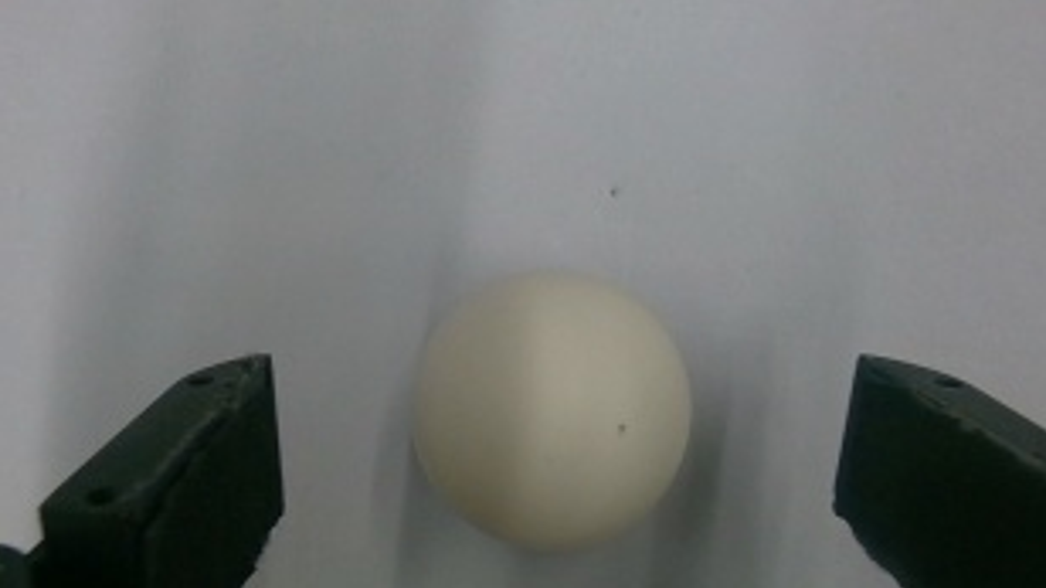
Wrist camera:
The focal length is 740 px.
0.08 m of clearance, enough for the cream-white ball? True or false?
true
